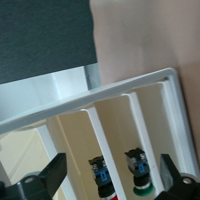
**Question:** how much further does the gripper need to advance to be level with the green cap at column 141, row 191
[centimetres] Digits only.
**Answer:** 11.8

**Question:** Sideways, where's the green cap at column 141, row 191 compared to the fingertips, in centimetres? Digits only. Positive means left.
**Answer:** -4.3

